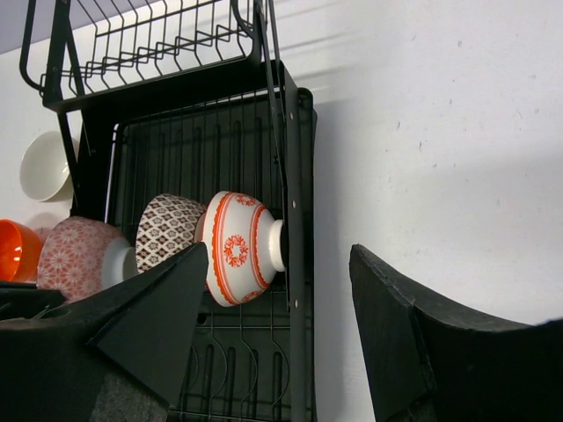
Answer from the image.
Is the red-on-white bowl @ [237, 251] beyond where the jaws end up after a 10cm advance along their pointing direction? nope
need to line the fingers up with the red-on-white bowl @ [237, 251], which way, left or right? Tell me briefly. Left, judging by the image.
